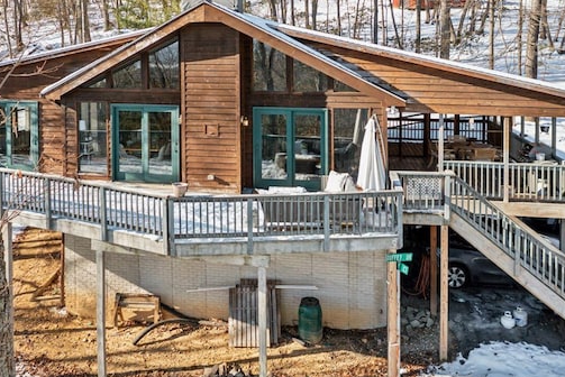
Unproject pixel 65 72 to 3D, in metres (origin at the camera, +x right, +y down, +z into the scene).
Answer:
(-5.33, -2.86, 16.35)

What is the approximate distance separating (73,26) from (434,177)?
33.0m

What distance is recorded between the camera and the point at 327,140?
14.2 metres

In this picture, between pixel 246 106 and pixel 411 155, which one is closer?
pixel 246 106

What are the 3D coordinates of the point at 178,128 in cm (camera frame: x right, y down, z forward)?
(-230, -132, 1478)

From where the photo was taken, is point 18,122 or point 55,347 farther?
point 18,122

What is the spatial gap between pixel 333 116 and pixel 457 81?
2.66 metres

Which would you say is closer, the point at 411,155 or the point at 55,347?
the point at 55,347

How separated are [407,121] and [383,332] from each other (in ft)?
24.5

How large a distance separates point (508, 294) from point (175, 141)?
27.4ft

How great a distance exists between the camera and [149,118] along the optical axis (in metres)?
15.0

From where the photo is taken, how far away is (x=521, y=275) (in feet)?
44.3

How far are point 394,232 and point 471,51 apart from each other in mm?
26169

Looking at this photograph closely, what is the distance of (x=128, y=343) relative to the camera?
14060 mm

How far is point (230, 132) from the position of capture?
14308mm

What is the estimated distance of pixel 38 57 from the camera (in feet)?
51.8

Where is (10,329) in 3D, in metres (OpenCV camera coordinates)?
(-3.07, 1.59, 7.50)

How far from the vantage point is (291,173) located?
1454cm

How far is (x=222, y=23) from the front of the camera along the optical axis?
13.8 meters

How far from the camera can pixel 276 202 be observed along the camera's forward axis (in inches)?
453

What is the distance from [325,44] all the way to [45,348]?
877 centimetres
